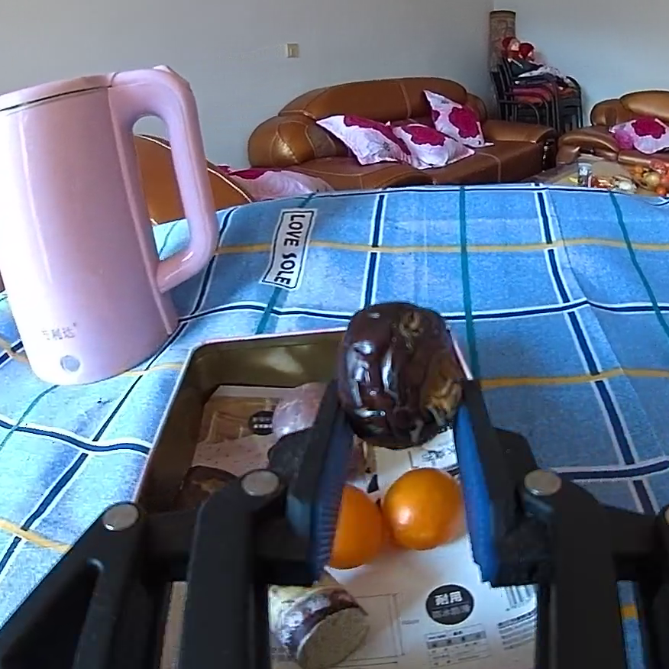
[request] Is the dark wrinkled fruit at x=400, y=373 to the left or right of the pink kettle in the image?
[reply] Right.
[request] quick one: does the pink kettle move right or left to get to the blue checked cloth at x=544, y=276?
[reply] Right.
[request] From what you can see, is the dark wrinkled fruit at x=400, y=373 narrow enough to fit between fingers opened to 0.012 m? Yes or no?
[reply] No.
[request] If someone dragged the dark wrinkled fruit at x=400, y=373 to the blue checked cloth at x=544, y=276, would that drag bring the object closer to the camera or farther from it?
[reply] Farther.
